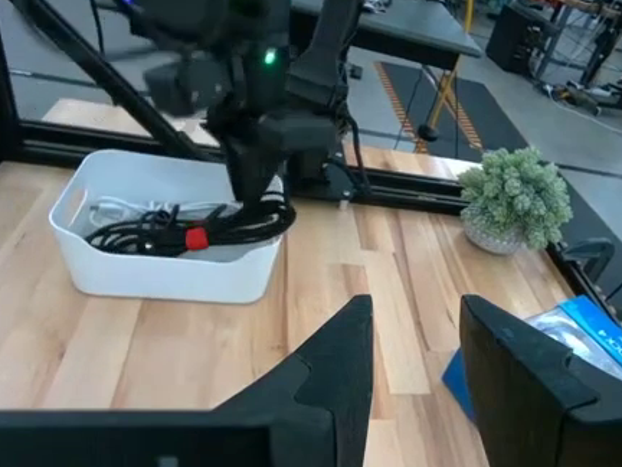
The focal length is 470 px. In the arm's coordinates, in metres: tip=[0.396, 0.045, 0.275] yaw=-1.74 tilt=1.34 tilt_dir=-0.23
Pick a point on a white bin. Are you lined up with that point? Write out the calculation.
White bin: pixel (157, 264)
Where the gripper would land, going straight down: below the image
Gap right in the image: about -0.163 m
Gap up in the image: about 0.251 m
Image right, in the arm's axes = (cos(yaw), sin(yaw)) = (cos(-1.74), sin(-1.74)) = (-0.168, -0.986)
Image up, in the arm's axes = (-sin(yaw), cos(yaw)) = (0.986, -0.168)
Move = gap right * image right + gap up * image up = -0.163 * (-0.168, -0.986) + 0.251 * (0.986, -0.168) = (0.275, 0.119) m
New position = tip + move = (0.396, 0.045) + (0.275, 0.119) = (0.671, 0.164) m
Distance to move = sqrt(0.275^2 + 0.119^2) = 0.300 m
Lined up (within 0.02 m)? 0.300 >= 0.02, so no
